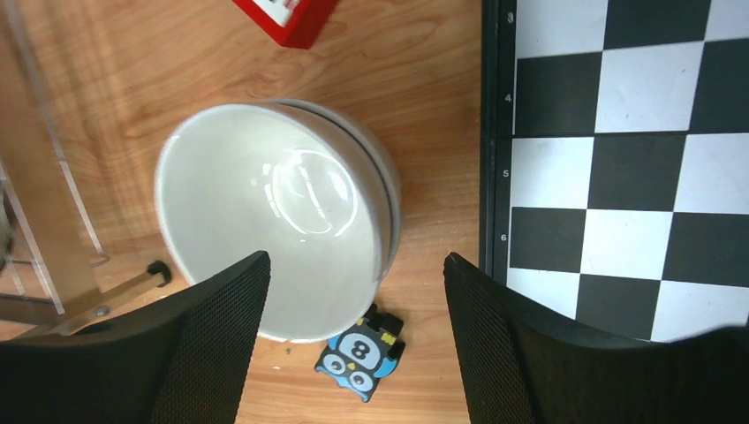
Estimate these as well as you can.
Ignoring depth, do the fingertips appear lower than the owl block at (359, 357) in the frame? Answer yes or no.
no
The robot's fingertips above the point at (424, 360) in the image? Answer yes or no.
yes
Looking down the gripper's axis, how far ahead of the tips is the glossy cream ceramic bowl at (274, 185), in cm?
7.1 centimeters
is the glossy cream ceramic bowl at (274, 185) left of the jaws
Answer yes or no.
yes
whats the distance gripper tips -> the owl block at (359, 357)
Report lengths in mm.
146 millimeters
